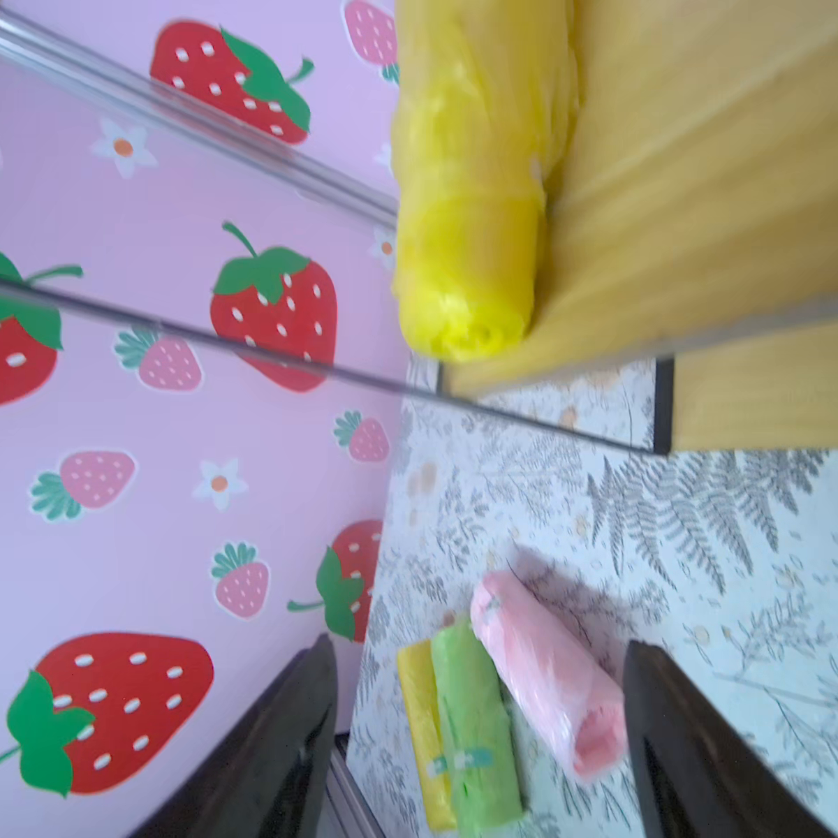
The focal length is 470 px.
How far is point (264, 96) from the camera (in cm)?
55.3
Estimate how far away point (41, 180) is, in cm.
51.7
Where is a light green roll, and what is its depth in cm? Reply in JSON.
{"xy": [476, 723], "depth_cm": 36.0}
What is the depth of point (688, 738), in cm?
6.8
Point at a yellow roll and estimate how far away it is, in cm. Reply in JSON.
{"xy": [485, 112], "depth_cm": 13.6}
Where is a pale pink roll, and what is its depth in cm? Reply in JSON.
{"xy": [569, 700], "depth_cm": 27.1}
